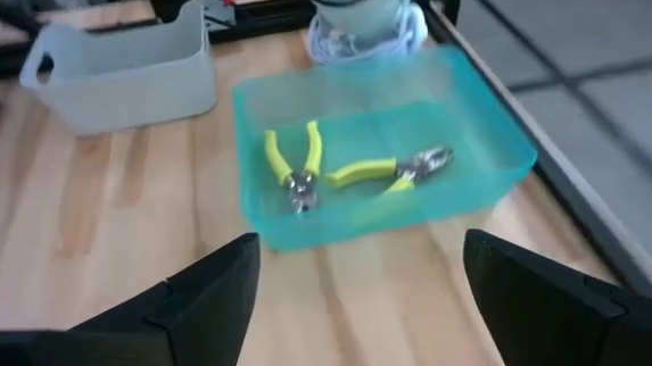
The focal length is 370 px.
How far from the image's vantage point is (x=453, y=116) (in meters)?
0.434

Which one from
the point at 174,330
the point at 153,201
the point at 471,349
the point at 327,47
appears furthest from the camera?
the point at 327,47

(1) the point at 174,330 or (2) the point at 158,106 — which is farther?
(2) the point at 158,106

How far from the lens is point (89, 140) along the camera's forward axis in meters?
0.454

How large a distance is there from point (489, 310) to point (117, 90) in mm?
434

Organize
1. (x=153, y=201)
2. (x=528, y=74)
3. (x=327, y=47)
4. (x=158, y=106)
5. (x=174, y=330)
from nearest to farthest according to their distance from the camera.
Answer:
(x=174, y=330)
(x=153, y=201)
(x=158, y=106)
(x=327, y=47)
(x=528, y=74)

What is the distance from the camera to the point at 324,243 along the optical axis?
13.47 inches

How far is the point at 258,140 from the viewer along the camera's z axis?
0.428 metres

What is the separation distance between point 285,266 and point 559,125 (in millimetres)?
1641

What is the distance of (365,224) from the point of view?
335 millimetres

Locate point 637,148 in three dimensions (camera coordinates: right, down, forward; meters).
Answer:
(1.261, -0.140, 1.465)

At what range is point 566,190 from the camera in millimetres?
353

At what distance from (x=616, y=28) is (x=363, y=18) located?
230.0cm

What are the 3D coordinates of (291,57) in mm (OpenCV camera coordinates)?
(-48, -179, 535)

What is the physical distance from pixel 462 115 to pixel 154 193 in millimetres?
349

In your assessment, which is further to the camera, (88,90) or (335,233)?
(88,90)

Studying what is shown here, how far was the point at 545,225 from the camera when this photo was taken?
342 millimetres

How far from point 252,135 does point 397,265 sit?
0.218 m

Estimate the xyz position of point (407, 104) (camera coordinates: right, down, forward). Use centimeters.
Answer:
(10.1, -9.7, 45.7)

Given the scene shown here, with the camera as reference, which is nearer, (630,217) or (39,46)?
(39,46)

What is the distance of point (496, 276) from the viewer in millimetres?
94

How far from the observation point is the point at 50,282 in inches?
13.30

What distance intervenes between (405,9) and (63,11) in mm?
607
